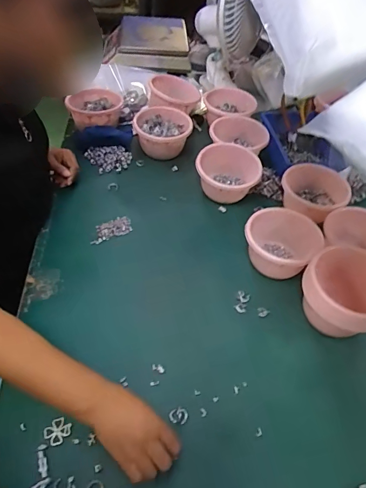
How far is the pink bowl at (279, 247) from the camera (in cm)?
77.5
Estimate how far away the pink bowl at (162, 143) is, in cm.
99.3
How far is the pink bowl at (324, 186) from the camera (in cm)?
88.0
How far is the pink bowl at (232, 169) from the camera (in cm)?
90.6
